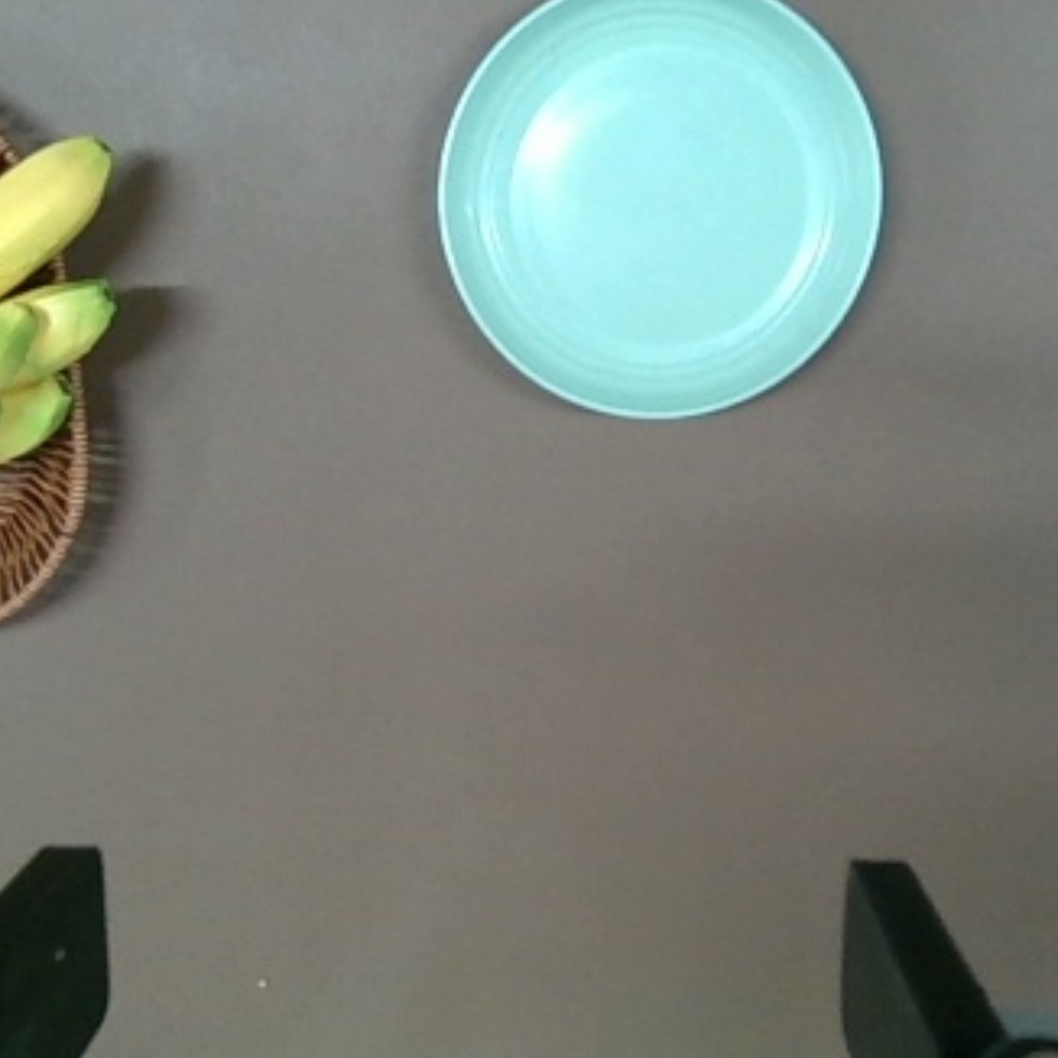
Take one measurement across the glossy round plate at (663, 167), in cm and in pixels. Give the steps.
Physical span ≈ 19.9 cm
Edge pixels: (439, 194), (881, 194)
Span in the image = 881 - 439 = 442 px
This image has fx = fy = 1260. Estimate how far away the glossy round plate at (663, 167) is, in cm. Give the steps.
Depth = focal length · physical span / span in the image = 1260 · 19.9 / 442 = 56.7 cm
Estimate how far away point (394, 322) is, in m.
0.608
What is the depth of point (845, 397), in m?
0.607
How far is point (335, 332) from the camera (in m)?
0.611
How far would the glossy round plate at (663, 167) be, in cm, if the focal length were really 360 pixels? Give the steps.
Depth = focal length · physical span / span in the image = 360 · 19.9 / 442 = 16.2 cm
